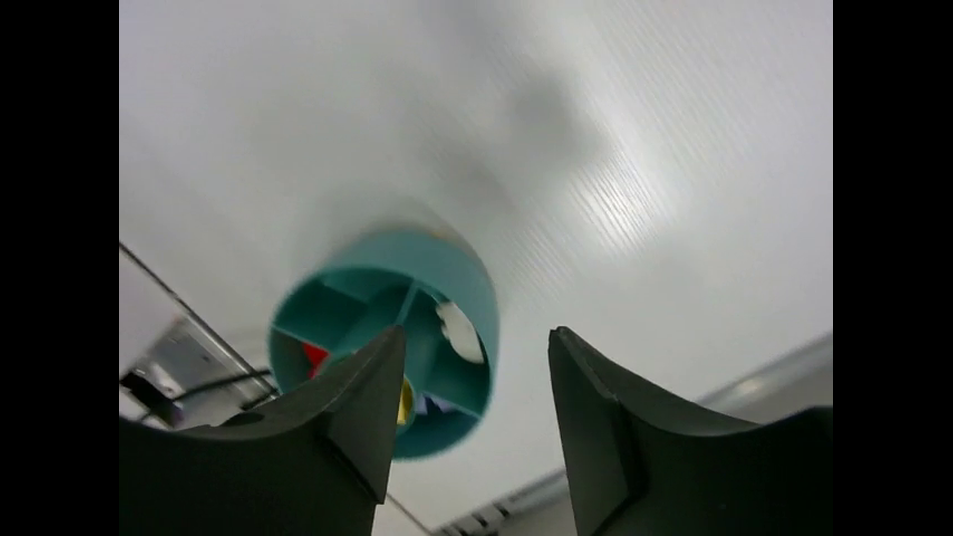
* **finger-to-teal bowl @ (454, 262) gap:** 6.1 inches.
